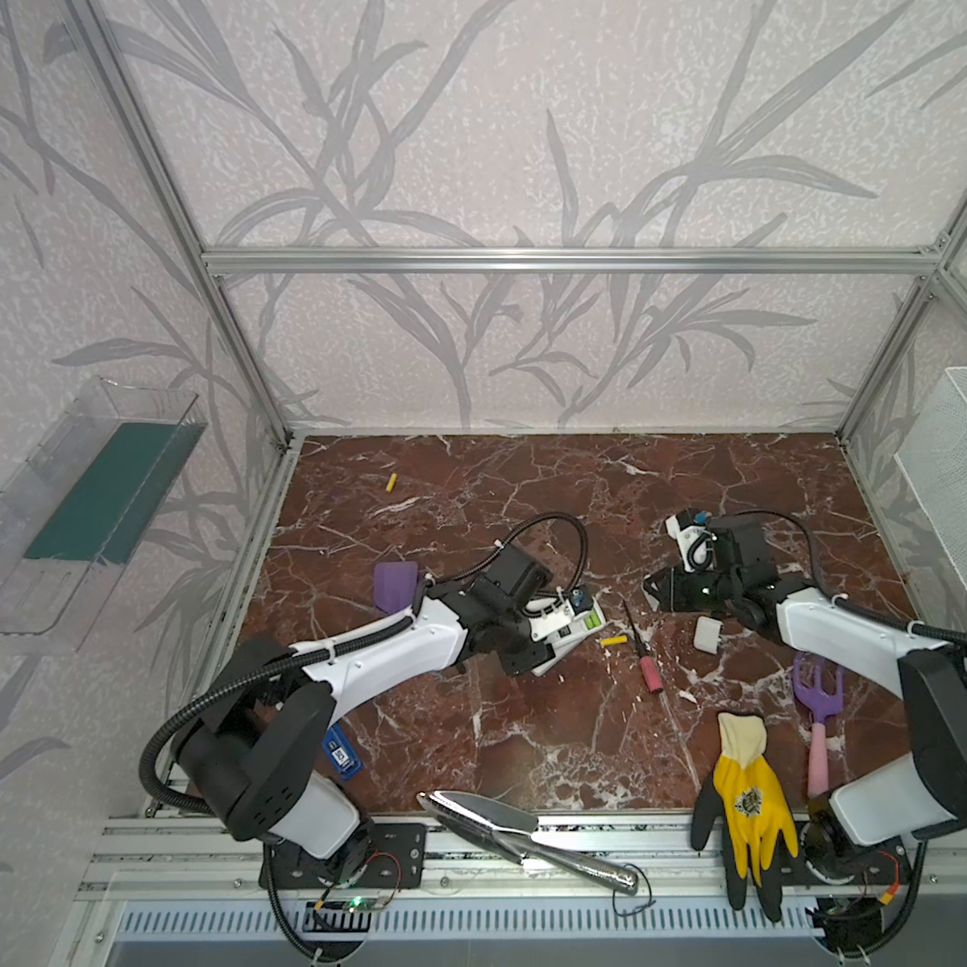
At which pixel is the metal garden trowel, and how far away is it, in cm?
(514, 833), 78.3 cm
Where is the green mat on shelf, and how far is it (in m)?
(124, 491), 0.664 m
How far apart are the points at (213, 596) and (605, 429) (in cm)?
82.1
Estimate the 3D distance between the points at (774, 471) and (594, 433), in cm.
37.1
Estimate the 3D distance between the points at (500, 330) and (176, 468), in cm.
58.8
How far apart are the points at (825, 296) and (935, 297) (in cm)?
16.7
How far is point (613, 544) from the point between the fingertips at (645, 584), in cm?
15.7
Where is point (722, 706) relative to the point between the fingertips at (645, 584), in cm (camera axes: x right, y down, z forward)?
10.7, 17.5, -4.0
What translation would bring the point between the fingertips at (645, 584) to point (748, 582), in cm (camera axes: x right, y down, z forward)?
9.2, -3.6, -19.3
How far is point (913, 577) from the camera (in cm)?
108.2
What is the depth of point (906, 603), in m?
1.005
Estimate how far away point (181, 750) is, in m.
0.462
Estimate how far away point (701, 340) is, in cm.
112.6
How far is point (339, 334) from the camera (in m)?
1.104
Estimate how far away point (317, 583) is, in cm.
102.7
